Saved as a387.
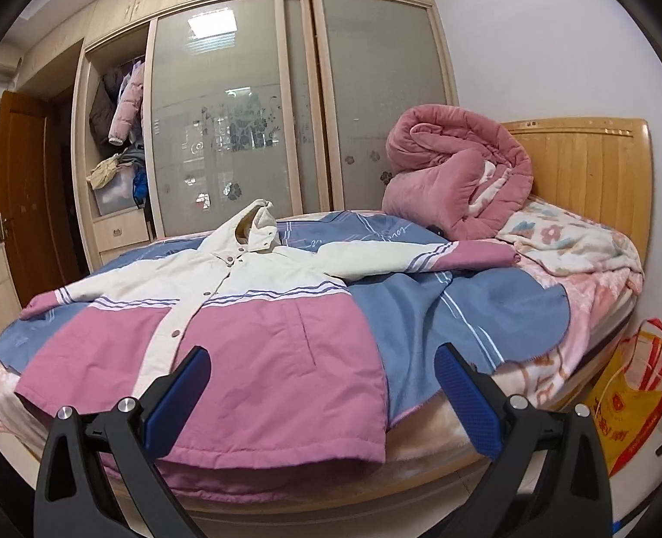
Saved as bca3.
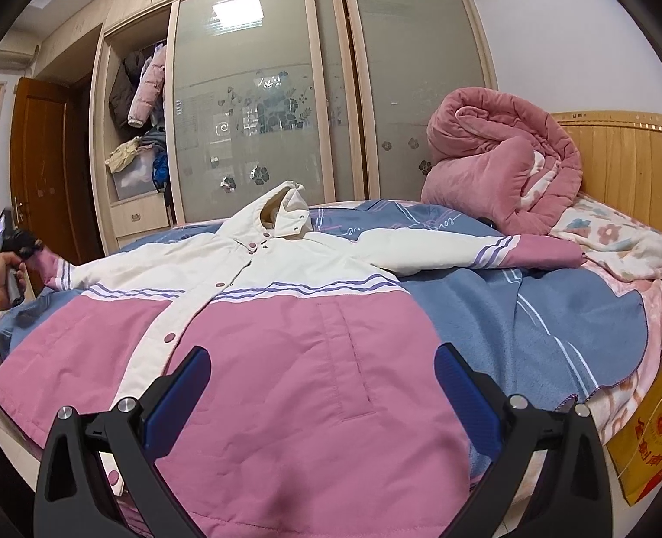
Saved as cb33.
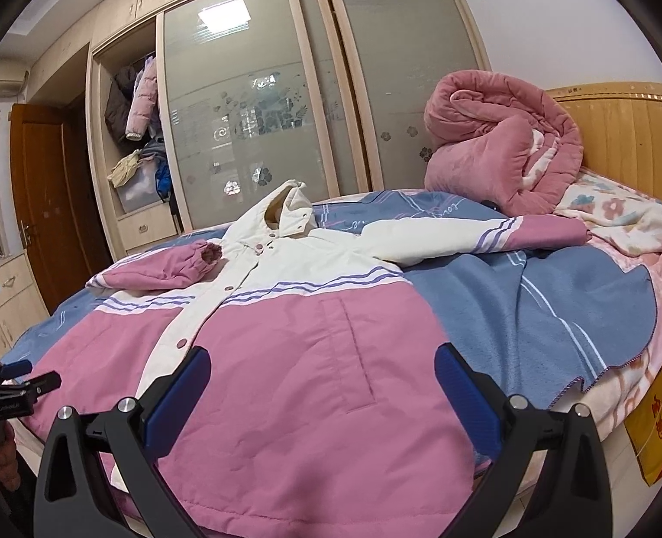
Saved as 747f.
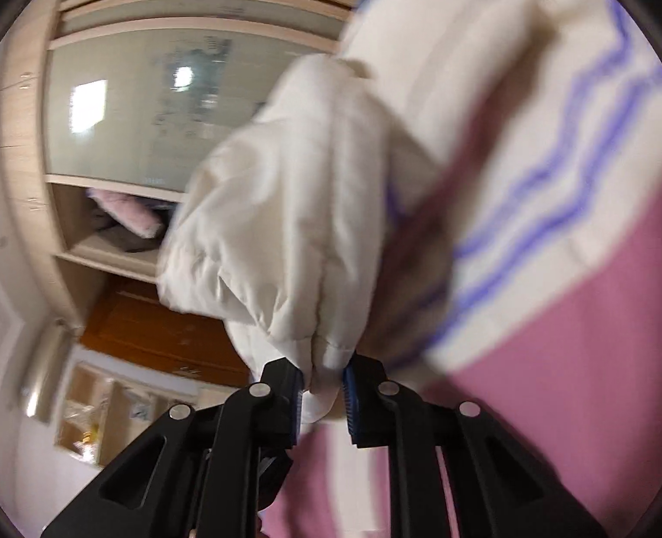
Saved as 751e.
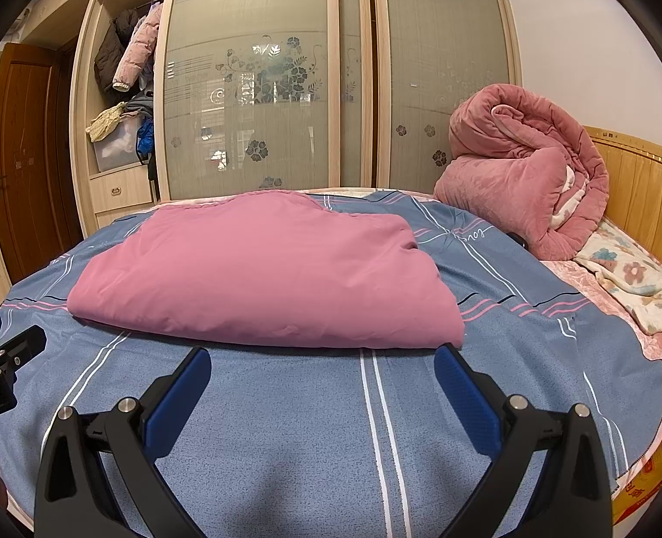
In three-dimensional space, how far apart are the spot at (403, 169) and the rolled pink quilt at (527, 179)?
Roughly 0.652 meters.
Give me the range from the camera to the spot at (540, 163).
About 0.540 meters.
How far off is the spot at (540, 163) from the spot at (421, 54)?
About 0.772 meters, straight-line.
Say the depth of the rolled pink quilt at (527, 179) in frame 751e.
0.542 meters, roughly.
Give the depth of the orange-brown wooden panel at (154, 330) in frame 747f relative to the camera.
The depth is 1.860 meters.
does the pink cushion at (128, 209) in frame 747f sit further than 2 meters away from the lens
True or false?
false
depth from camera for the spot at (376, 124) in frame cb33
Approximately 1.147 meters.
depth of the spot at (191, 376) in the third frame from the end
Roughly 0.089 meters.
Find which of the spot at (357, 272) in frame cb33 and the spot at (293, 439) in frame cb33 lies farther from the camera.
I think the spot at (357, 272) in frame cb33.
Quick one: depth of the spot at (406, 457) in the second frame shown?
That's 0.126 meters.
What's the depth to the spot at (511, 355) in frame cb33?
0.173 meters, roughly.
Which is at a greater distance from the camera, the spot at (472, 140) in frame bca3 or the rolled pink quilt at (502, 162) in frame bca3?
The spot at (472, 140) in frame bca3, it's more distant.
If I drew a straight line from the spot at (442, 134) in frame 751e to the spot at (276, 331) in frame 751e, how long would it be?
Around 1.211 meters, point to point.
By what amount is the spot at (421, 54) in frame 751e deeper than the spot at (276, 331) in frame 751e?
0.616 meters farther.
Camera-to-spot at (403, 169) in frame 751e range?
It's roughly 1.125 meters from the lens.
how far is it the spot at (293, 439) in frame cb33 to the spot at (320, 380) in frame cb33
About 0.052 meters apart.
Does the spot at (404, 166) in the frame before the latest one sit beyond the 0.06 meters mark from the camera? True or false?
true
